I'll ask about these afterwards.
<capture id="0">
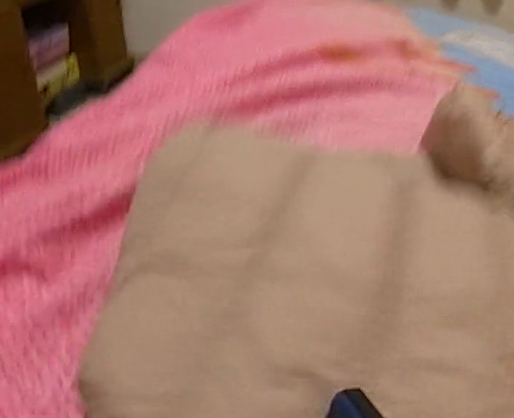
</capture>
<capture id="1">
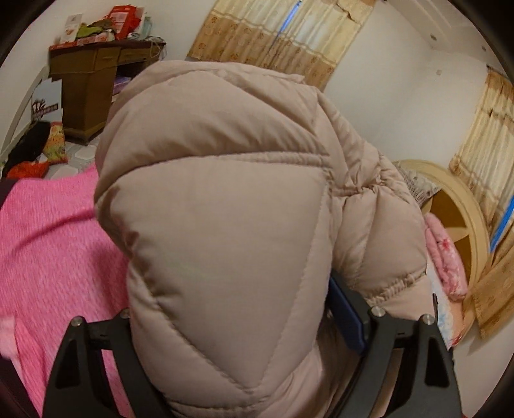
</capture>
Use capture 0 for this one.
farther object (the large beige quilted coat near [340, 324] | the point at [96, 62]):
point at [96, 62]
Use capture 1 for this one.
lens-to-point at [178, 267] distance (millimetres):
55
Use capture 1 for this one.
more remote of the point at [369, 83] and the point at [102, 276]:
point at [369, 83]
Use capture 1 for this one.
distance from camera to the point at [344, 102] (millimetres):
1656
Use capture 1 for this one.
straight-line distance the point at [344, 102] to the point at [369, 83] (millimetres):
391
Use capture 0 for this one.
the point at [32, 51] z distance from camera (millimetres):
1424
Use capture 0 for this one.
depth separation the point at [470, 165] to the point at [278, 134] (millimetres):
96
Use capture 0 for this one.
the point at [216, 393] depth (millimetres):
119
